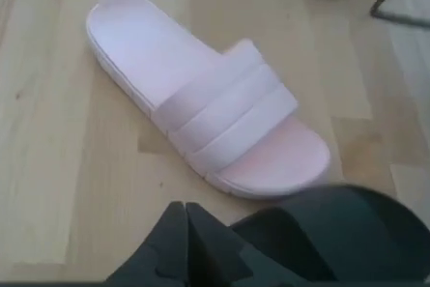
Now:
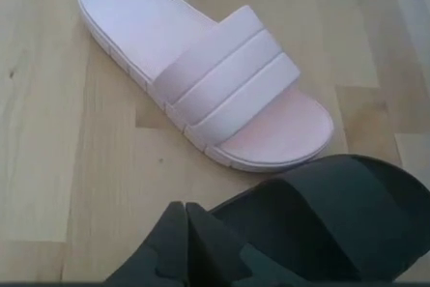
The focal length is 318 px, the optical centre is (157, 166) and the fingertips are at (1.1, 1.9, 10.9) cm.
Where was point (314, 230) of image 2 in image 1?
[310, 258]
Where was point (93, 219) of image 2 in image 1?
[93, 242]
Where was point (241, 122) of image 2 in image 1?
[241, 150]
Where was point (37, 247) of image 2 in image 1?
[35, 269]
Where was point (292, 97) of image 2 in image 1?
[290, 126]
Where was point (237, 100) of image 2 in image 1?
[237, 129]
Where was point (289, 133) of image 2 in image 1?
[287, 162]
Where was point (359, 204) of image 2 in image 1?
[355, 234]
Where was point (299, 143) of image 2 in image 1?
[296, 171]
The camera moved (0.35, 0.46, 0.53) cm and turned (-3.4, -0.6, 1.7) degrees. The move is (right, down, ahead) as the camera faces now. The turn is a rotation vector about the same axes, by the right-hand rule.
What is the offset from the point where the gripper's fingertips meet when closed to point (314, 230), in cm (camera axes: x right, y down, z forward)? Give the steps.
Match in image 1: (310, 258)
Lens distortion: small
Corrected for the turn = (310, 258) rotated by (3.4, 0.6, -1.7) degrees = (314, 234)
Parallax in y = 234 - 230 = 4 px, too small to triangulate
Depth ≈ 18.6 cm
Right of the camera = (x - centre x) × depth / focal length = (314 - 157) × 18.6 / 318 = 9.2 cm
Down from the camera = (y - centre y) × depth / focal length = (230 - 166) × 18.6 / 318 = 3.7 cm
Offset = (right, down, depth) - fingertips = (9.2, 3.7, 18.6) - (1.1, 1.9, 10.9) = (8.1, 1.8, 7.7) cm
Between the fingers? no
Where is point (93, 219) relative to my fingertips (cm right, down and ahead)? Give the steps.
Match in image 1: (93, 242)
Lens distortion: small
Corrected for the turn = (93, 242) rotated by (3.4, 0.6, -1.7) degrees = (99, 224)
Parallax in x = 99 - 93 = 6 px, too small to triangulate
Depth ≈ 23.3 cm
Right of the camera = (x - centre x) × depth / focal length = (93 - 157) × 23.3 / 318 = -4.7 cm
Down from the camera = (y - centre y) × depth / focal length = (219 - 166) × 23.3 / 318 = 3.9 cm
Offset = (right, down, depth) - fingertips = (-4.7, 3.9, 23.3) - (1.1, 1.9, 10.9) = (-5.8, 2.0, 12.4) cm
Between the fingers? no
